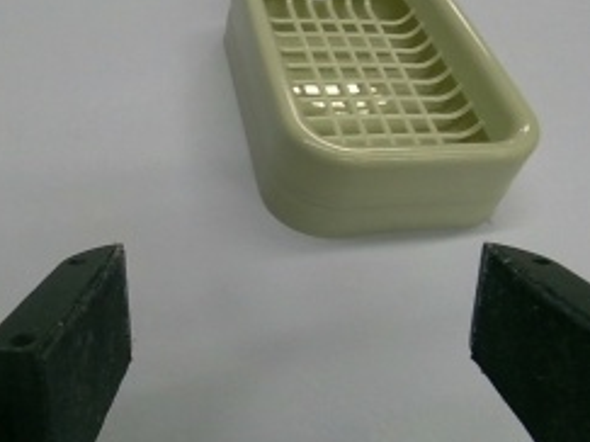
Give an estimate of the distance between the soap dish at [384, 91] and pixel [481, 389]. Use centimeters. Looks like 11.1 centimeters.
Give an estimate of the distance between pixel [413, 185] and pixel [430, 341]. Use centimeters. Looks like 4.7 centimeters.
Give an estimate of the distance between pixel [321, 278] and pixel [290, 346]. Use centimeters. Looks like 2.5 centimeters.
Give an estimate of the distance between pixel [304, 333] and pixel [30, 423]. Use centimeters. Looks like 9.4 centimeters.
